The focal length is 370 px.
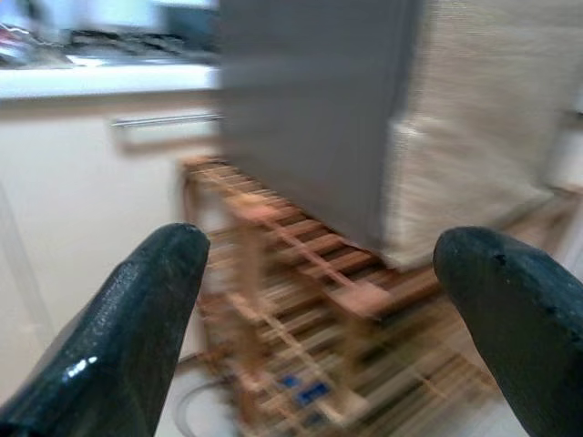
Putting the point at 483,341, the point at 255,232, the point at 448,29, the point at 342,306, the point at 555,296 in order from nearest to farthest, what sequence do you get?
the point at 555,296 → the point at 483,341 → the point at 448,29 → the point at 342,306 → the point at 255,232

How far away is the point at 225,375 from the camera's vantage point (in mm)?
929

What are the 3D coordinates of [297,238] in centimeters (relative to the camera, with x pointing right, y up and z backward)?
(1.1, -3.7, -52.9)

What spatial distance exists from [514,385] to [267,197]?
0.588m

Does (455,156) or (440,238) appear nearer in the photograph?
(440,238)

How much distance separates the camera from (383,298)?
406mm

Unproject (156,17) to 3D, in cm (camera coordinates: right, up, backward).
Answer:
(-31.3, 45.8, -87.8)

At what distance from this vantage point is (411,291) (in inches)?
16.66

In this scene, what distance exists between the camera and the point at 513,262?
0.072m

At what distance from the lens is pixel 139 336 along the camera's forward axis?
0.209 ft

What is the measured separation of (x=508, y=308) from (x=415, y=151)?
312 mm

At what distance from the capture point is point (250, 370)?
696 millimetres

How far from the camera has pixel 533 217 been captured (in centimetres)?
52.4

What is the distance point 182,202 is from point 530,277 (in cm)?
71.4

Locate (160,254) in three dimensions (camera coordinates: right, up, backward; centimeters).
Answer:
(-2.7, -0.9, -7.9)

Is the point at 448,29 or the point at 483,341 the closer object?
the point at 483,341

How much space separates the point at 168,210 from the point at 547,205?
64.0 centimetres

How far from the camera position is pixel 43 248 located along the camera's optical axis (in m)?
0.645

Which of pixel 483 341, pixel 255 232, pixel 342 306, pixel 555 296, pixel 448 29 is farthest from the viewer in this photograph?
pixel 255 232

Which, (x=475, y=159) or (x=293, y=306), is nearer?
(x=475, y=159)

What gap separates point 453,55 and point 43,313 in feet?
2.558

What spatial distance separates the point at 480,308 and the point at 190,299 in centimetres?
6.8

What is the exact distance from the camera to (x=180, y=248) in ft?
0.283
